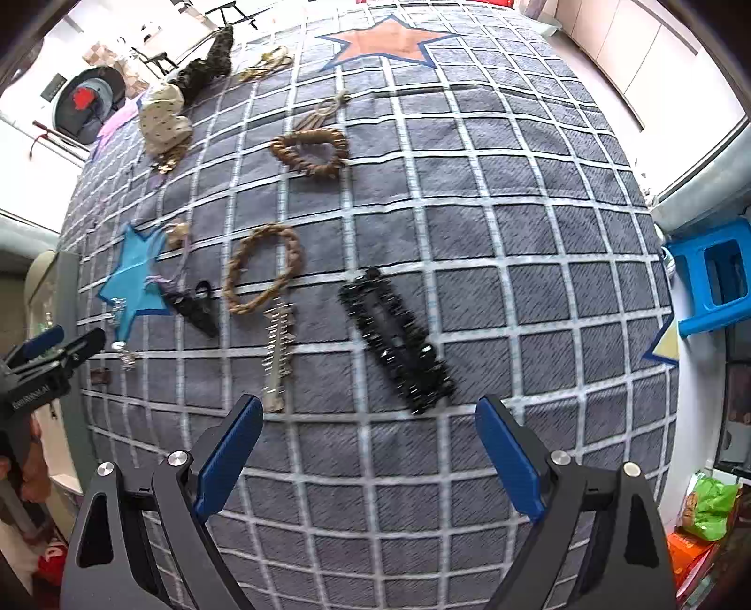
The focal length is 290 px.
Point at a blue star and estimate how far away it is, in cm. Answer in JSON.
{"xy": [126, 282], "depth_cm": 19.7}
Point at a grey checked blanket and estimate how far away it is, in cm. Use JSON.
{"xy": [488, 187], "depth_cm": 15.7}
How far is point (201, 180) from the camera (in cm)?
19.4
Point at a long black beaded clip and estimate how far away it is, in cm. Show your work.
Pixel: (389, 329)
Endpoints: (356, 278), (437, 400)
Span in pixels = sqrt((437 - 356)^2 + (400 - 278)^2) = 146 px
Physical span: about 7.9 cm
Distance = focal length * physical span / span in pixels = 290 * 7.9 / 146 = 15.7 cm
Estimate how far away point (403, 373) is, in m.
0.146
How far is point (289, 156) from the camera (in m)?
0.163
